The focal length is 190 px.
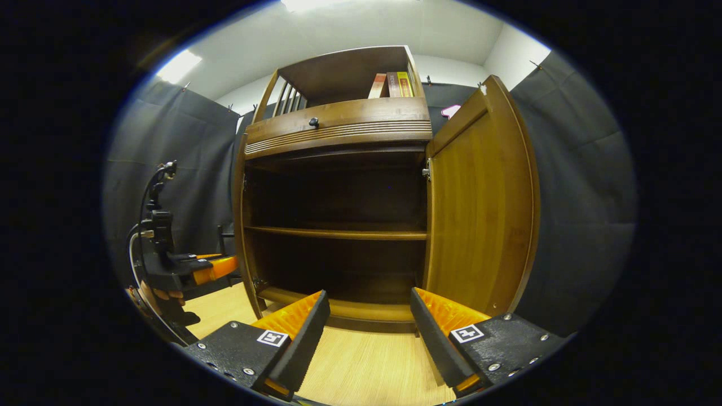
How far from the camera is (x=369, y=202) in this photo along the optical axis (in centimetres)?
77.2

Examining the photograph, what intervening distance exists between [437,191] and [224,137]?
1319 millimetres

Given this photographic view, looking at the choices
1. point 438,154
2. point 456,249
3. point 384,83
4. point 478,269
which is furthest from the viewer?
point 384,83

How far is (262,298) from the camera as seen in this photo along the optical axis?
49.1 centimetres

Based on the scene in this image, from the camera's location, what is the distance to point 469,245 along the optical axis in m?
0.190

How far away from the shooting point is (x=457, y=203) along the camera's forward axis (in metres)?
0.231

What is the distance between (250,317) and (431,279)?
59.7 cm

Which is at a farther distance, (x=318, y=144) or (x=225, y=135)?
(x=225, y=135)

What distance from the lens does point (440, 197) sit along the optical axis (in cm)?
31.0

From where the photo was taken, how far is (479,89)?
0.115 meters

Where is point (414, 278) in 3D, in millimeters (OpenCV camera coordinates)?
(224, 351, 701)

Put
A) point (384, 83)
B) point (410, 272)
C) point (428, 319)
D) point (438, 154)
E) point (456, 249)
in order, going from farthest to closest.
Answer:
1. point (410, 272)
2. point (384, 83)
3. point (438, 154)
4. point (456, 249)
5. point (428, 319)

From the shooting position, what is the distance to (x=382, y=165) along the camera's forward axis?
552mm

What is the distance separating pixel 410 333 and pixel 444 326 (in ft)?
1.747

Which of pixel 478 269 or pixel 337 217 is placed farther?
pixel 337 217

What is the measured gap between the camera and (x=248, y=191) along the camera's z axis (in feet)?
1.712

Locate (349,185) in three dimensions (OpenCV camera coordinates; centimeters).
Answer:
(-5.8, -10.9, 79.0)

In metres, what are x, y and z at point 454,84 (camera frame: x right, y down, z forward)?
(0.577, -0.874, 0.761)

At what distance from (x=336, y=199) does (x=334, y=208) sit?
0.044 meters

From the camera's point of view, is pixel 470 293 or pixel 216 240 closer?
pixel 470 293

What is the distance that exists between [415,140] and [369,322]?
65.7cm

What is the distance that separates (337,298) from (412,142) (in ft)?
1.953

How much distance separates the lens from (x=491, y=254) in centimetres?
13.7
